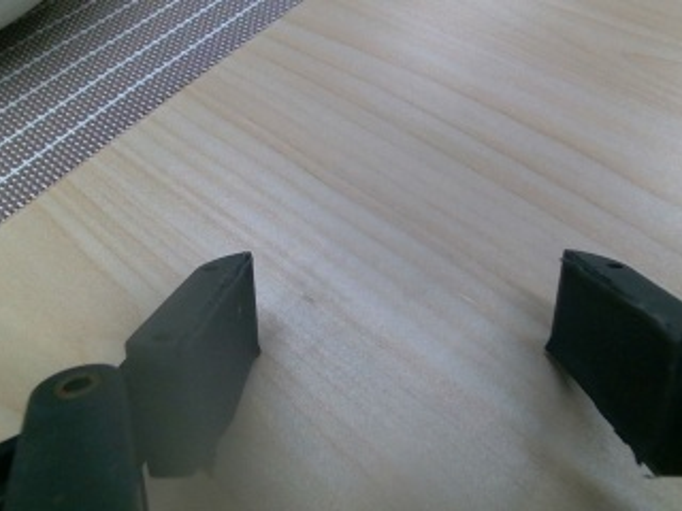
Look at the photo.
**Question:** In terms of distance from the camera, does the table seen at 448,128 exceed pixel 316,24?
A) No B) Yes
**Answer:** A

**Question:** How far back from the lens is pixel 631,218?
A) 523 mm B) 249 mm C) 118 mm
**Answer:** C

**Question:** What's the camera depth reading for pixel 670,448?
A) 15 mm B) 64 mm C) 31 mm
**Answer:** B

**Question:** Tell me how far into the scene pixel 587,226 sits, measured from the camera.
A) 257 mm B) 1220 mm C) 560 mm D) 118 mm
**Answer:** D

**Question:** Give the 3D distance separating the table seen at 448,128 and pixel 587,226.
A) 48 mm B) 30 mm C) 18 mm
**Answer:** A

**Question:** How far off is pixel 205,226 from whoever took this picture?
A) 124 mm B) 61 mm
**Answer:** A

